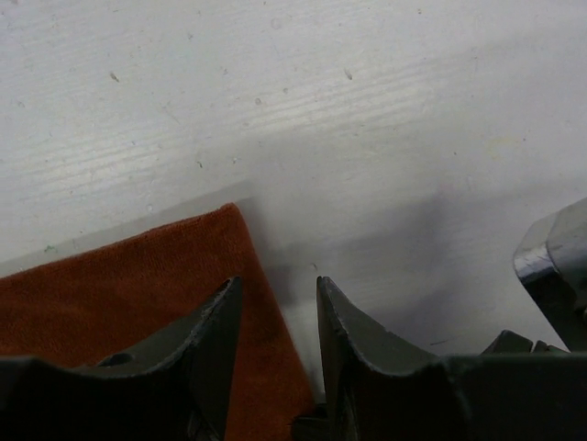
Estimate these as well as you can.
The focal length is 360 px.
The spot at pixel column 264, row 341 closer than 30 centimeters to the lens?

yes

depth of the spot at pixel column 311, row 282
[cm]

18.6

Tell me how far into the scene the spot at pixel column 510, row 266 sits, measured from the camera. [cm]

18.9

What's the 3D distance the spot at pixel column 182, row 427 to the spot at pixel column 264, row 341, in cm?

11.4

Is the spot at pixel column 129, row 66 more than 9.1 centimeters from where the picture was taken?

yes

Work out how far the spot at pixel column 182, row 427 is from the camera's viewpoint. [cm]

6.8

